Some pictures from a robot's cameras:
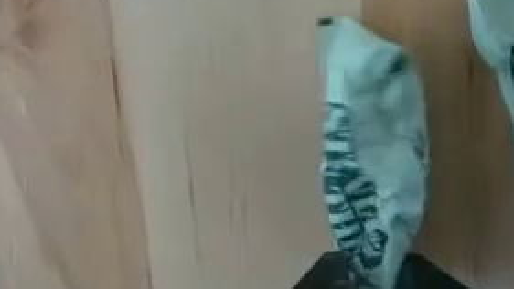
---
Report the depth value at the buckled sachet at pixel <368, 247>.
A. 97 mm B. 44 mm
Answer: A
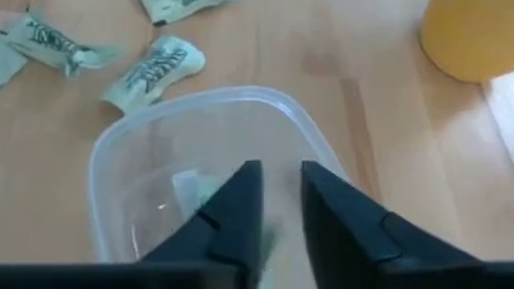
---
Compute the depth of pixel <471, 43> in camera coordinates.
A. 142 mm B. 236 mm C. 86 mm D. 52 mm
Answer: B
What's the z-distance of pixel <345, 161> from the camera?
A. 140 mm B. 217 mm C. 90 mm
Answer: B
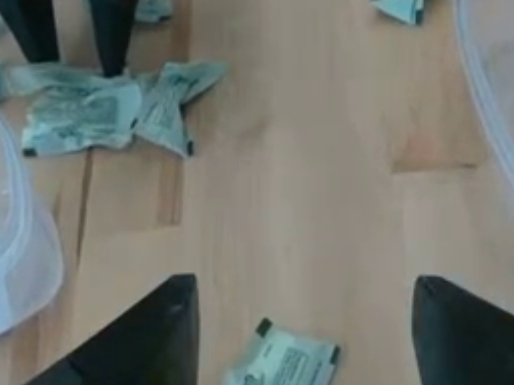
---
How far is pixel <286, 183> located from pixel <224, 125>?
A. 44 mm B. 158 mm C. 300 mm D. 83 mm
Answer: A
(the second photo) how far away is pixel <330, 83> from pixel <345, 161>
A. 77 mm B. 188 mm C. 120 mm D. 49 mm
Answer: D
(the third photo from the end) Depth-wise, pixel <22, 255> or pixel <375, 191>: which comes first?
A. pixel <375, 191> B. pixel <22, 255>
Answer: A
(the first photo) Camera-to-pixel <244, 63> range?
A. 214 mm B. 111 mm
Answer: B
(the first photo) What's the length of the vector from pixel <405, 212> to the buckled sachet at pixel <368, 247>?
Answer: 8 mm
